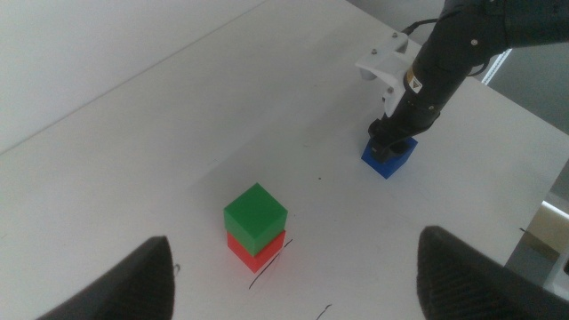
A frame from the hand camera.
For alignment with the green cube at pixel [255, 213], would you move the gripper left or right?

left

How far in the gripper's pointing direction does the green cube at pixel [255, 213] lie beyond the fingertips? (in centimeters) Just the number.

27.5

